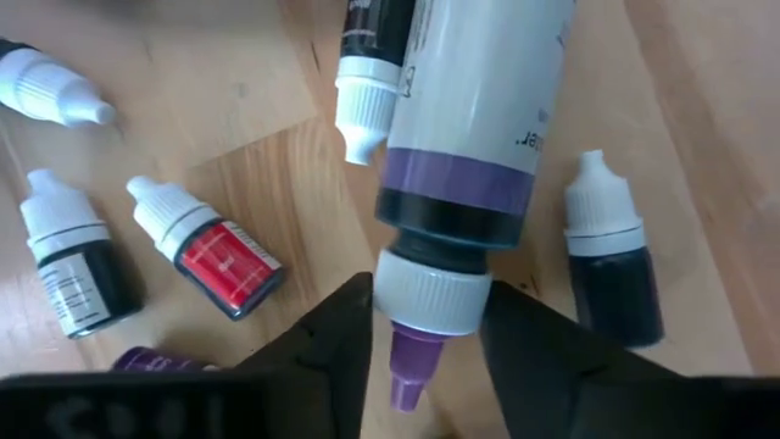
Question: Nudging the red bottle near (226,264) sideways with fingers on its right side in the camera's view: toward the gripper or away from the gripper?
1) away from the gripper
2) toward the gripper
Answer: 1

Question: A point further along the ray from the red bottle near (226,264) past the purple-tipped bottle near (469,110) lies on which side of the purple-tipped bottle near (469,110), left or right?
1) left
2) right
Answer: 2

